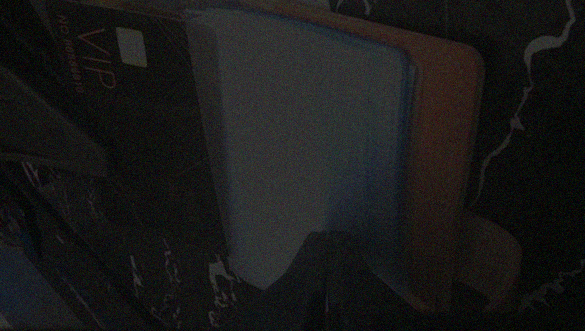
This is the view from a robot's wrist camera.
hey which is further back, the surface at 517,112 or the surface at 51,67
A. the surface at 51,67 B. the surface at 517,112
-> A. the surface at 51,67
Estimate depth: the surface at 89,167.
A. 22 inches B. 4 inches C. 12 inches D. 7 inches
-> D. 7 inches
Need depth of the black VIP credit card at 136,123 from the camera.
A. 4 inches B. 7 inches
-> B. 7 inches
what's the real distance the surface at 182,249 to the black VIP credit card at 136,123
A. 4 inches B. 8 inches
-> A. 4 inches
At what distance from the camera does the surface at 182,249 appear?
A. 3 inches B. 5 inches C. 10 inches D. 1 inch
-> C. 10 inches
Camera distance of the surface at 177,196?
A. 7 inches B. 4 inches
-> A. 7 inches
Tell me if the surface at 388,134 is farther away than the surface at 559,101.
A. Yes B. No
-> A. Yes
